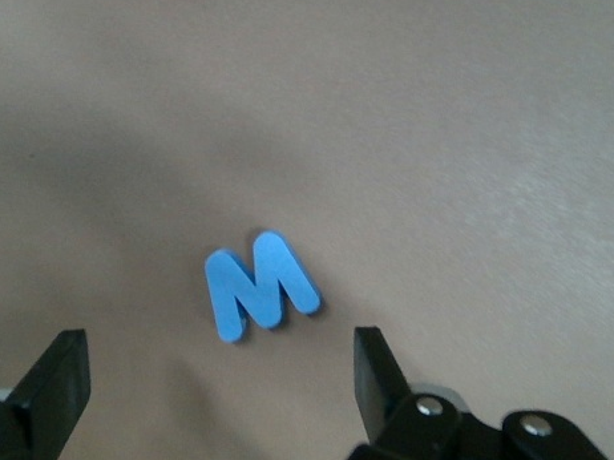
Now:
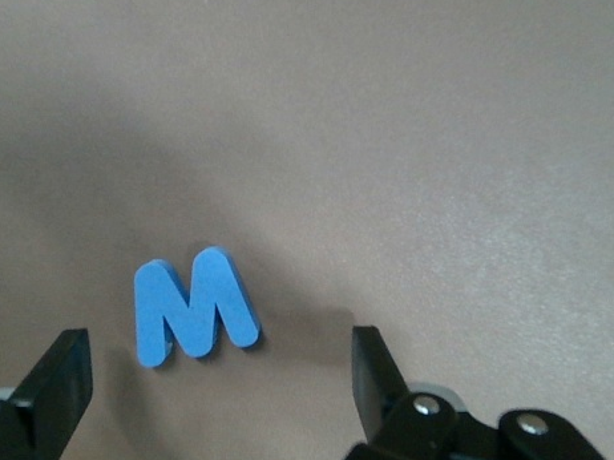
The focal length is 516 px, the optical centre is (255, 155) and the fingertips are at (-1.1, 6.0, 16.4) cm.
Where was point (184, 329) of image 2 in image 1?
[254, 304]
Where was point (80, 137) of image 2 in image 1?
[138, 153]
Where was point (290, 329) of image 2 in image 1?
[346, 294]
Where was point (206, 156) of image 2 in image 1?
[249, 153]
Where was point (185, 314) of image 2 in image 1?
[253, 292]
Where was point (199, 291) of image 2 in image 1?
[262, 271]
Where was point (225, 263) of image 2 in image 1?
[281, 244]
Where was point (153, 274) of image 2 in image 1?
[220, 261]
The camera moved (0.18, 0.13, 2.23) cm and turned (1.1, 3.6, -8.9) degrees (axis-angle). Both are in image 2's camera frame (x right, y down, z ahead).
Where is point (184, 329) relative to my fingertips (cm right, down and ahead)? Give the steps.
In image 1: (254, 304)
Lens distortion: small
With the camera's turn undone = (254, 304) rotated by (-1.1, -3.6, 8.9) degrees = (198, 311)
Parallax in y = 311 - 329 = -18 px
Pixels from centre = 311 - 155 = 156 px
Depth = (focal length × move down - pixels from centre × move ahead) / parallax = (516 × 0.13 - 156 × 2.23) / (-18) = (67.08 - 347.88) / (-18) = -280.8 / (-18) = 15.6 cm
Right of the camera = (x - centre x) × depth / focal length = (184 - 255) × 15.6 / 516 = -2.1 cm
Down from the camera = (y - centre y) × depth / focal length = (329 - 155) × 15.6 / 516 = 5.3 cm
Offset = (right, down, depth) - fingertips = (-2.1, 5.3, 15.6) - (-1.1, 6.0, 16.4) = (-1.0, -0.7, -0.8) cm
Between the fingers? yes
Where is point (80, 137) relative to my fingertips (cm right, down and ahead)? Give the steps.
In image 1: (138, 153)
Lens distortion: small
With the camera's turn undone = (138, 153) rotated by (-1.1, -3.6, 8.9) degrees = (105, 142)
Parallax in x = 105 - 80 = 25 px
Pixels from centre = 105 - 255 = -150 px
Depth = (focal length × move right - pixels from centre × move ahead) / parallax = (516 × 0.18 - (-150) × 2.23) / 25 = (92.88 - (-334.5)) / 25 = 427.38 / 25 = 17.1 cm
Right of the camera = (x - centre x) × depth / focal length = (80 - 255) × 17.1 / 516 = -5.8 cm
Down from the camera = (y - centre y) × depth / focal length = (137 - 155) × 17.1 / 516 = -0.6 cm
Offset = (right, down, depth) - fingertips = (-5.8, -0.6, 17.1) - (-1.1, 6.0, 16.4) = (-4.7, -6.6, 0.7) cm
Between the fingers? no
